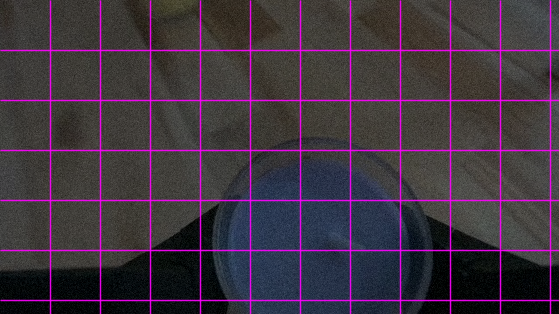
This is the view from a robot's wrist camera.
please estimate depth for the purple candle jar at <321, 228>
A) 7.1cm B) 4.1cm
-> A
